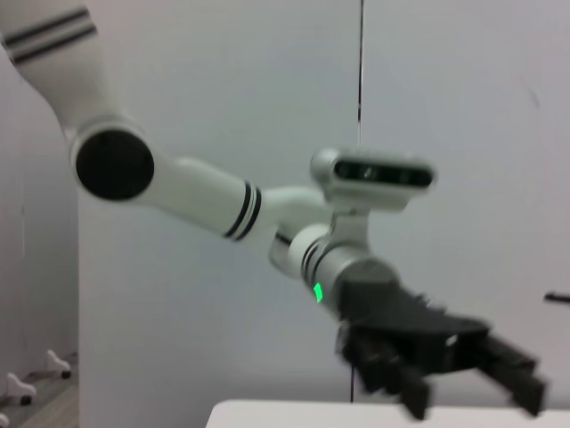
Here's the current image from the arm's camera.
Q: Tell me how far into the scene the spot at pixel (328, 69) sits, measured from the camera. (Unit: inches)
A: 29.0 inches
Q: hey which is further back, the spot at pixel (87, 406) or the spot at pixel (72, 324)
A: the spot at pixel (72, 324)
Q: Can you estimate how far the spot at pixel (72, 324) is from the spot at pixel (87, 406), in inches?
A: 112.3 inches
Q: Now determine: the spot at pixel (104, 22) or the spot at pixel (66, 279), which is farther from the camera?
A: the spot at pixel (66, 279)
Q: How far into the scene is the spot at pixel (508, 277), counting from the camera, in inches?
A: 29.8 inches
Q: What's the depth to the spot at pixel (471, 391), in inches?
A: 30.7 inches
